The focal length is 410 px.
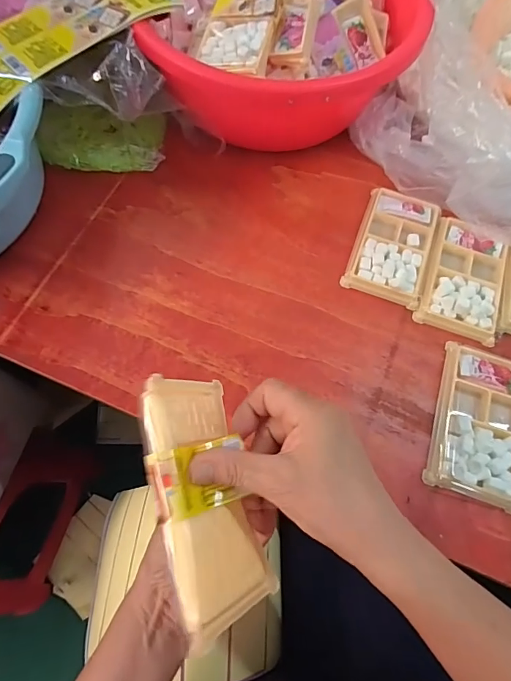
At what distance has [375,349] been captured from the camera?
0.403m

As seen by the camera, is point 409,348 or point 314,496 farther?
point 409,348

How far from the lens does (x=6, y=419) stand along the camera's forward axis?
554 mm

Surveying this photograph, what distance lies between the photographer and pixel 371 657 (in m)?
0.366

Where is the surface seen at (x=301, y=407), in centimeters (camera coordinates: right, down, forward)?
(2.7, 3.9, 24.0)

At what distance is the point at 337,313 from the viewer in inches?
16.46

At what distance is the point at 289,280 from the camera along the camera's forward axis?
1.407 ft

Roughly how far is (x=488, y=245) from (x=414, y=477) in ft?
0.864

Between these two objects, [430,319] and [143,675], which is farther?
[430,319]

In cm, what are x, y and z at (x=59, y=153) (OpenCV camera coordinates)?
(-21.9, -20.9, 46.1)

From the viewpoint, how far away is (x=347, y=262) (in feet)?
1.436

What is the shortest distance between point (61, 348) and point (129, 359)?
0.066m

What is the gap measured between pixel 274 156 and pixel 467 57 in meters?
0.212

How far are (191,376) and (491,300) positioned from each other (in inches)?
12.13

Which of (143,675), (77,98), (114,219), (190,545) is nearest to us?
(190,545)

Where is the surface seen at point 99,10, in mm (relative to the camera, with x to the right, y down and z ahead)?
(-147, -312, 392)

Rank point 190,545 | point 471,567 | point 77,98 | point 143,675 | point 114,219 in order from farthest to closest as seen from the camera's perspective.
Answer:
point 114,219
point 77,98
point 471,567
point 143,675
point 190,545

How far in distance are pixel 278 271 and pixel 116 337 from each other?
0.177m

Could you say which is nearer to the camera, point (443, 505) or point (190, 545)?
point (190, 545)

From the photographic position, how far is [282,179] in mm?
479

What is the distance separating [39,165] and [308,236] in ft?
0.987

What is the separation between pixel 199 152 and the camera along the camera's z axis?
0.474 m

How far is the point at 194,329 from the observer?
0.403 m
